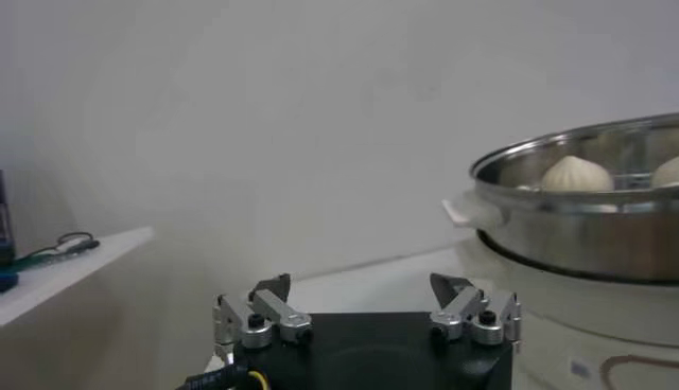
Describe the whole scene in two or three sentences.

A robot gripper with two metal fingers reaches in from the bottom of the view, facing a plain pale wall. On the right is a steamer with a shiny metal rim and pale buns inside. On the left, a white shelf holds some dark items and a cable.

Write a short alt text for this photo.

A robot gripper in front of a pale wall, with a metal-rimmed steamer of buns to the right.

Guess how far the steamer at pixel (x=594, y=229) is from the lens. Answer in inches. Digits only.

10.1

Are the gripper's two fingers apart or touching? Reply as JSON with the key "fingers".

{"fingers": "apart"}

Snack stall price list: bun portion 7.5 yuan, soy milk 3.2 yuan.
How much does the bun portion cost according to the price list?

7.5 yuan

